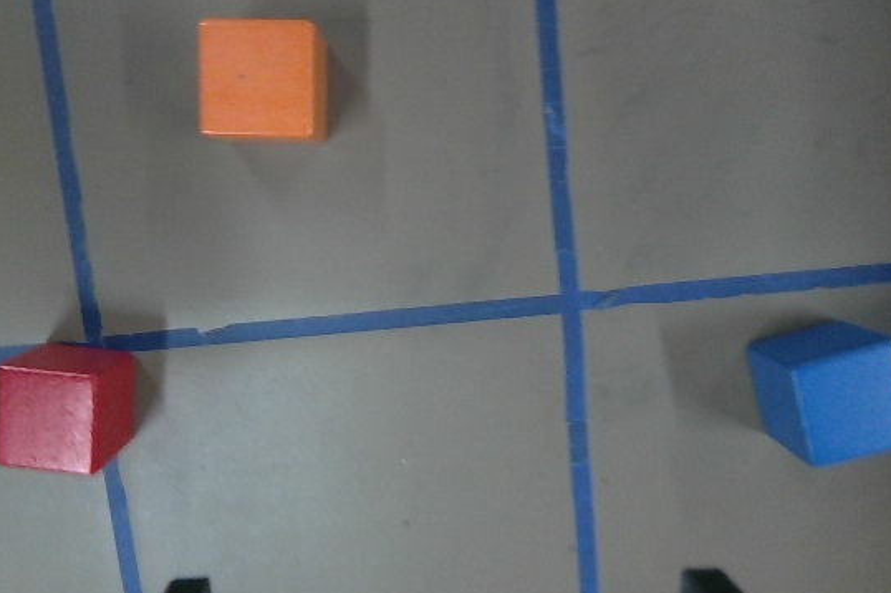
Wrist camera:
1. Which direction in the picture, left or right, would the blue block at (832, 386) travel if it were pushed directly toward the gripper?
left
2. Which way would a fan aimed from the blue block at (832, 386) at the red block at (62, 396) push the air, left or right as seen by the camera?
left
